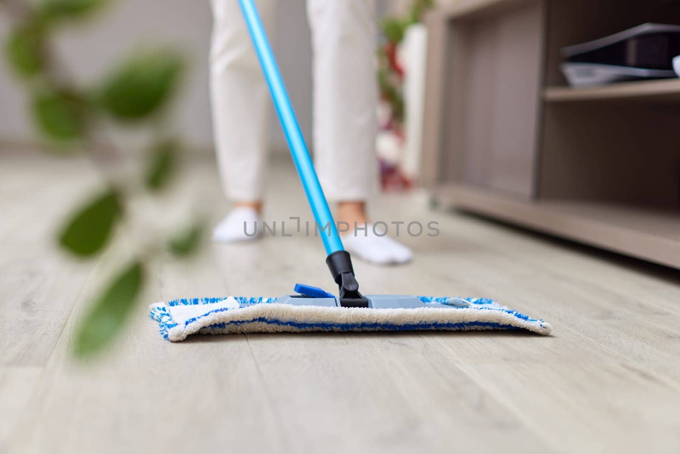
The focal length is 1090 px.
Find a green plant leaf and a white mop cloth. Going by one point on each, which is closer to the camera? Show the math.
Green plant leaf: pixel (109, 312), depth ≈ 57.1 cm
White mop cloth: pixel (332, 318), depth ≈ 117.9 cm
Depths: 57.1 < 117.9
Answer: green plant leaf
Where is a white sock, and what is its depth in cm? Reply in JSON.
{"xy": [376, 248], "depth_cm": 164.2}
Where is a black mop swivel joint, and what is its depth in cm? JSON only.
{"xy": [345, 280], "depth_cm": 124.4}
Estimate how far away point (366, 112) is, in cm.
171.9
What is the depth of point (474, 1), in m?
2.13
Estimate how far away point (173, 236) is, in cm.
56.9
